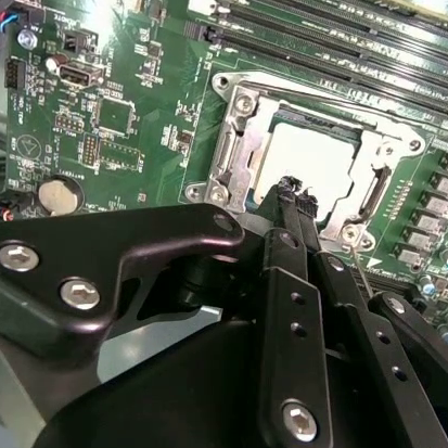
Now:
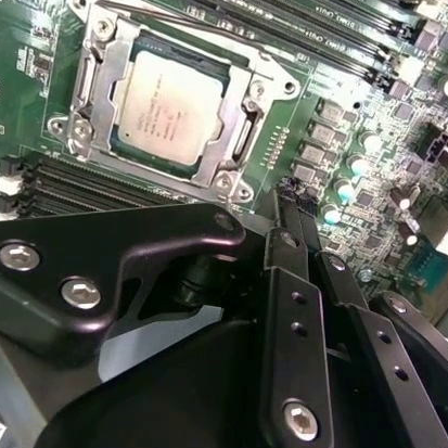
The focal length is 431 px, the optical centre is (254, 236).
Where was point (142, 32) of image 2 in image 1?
[281, 105]
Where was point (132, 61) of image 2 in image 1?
[271, 132]
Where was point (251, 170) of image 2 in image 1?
[375, 222]
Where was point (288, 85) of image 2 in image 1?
[413, 142]
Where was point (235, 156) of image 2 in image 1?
[362, 210]
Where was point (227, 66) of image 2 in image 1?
[358, 131]
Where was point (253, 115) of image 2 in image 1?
[380, 172]
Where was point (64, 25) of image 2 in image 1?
[206, 104]
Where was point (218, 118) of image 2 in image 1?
[349, 178]
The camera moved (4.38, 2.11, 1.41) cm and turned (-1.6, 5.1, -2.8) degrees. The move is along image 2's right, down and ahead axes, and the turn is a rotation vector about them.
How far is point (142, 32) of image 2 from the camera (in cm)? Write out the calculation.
Match in image 1: (281, 105)
Lens distortion: small
Corrected for the turn = (281, 105) rotated by (1.6, -5.1, 2.8) degrees = (249, 93)
Disparity in x = 249 - 142 = 107 px
Pixels from centre = 249 - 254 = -5 px
Depth = (focal length × move right - pixels from centre × move ahead) / disparity = (431 × 4.38 - (-5) × 1.41) / 107 = (1887.78 - (-7.05)) / 107 = 1894.83 / 107 = 17.7 cm
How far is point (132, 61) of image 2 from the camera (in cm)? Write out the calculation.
Match in image 1: (271, 132)
Lens distortion: small
Corrected for the turn = (271, 132) rotated by (1.6, -5.1, 2.8) degrees = (238, 119)
Disparity in x = 238 - 132 = 106 px
Pixels from centre = 238 - 254 = -16 px
Depth = (focal length × move right - pixels from centre × move ahead) / disparity = (431 × 4.38 - (-16) × 1.41) / 106 = (1887.78 - (-22.56)) / 106 = 1910.34 / 106 = 18.0 cm
